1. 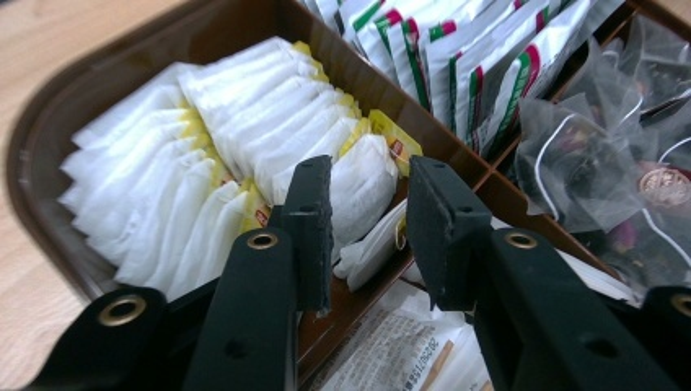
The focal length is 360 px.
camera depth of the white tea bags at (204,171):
14 cm
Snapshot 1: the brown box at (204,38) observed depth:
15 cm
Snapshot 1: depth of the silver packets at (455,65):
14 cm
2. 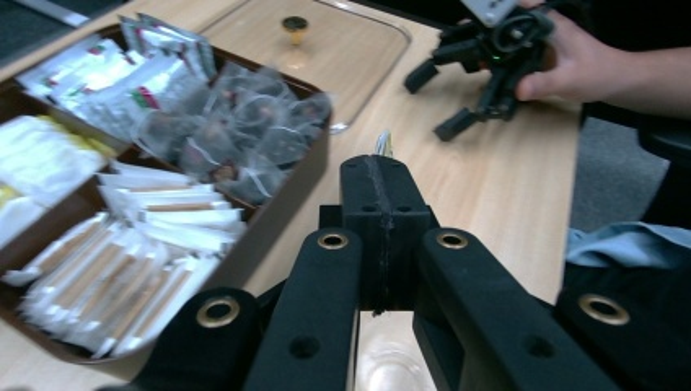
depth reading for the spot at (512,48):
32 cm
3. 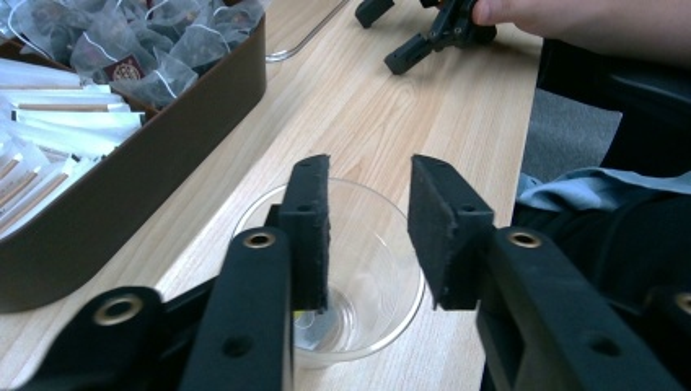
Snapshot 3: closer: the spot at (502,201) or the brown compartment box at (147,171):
the brown compartment box at (147,171)
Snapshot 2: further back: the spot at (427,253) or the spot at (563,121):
the spot at (563,121)
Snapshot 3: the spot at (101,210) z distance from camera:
18 cm
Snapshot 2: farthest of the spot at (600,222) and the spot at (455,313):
the spot at (600,222)
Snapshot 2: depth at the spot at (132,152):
27 cm
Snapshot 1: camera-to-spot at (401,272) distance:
13 cm
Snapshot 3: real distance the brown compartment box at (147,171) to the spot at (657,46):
45 cm
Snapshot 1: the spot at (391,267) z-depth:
14 cm
